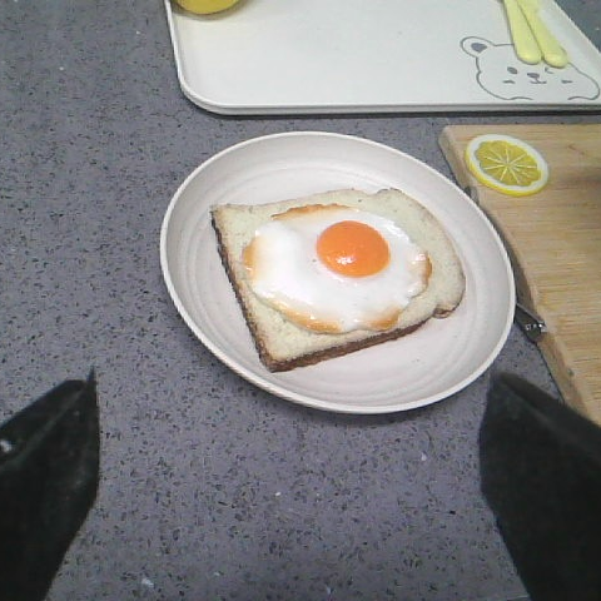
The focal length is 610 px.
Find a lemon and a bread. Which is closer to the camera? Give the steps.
Lemon: at (502, 162), depth ≈ 42.8 cm
Bread: at (284, 344), depth ≈ 30.8 cm
Comparison: 30.8 < 42.8
Closer: bread
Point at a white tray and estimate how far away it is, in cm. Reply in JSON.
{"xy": [266, 56], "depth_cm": 49.1}
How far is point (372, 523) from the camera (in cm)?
27.7
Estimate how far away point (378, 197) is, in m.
0.380
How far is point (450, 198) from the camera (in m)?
0.385
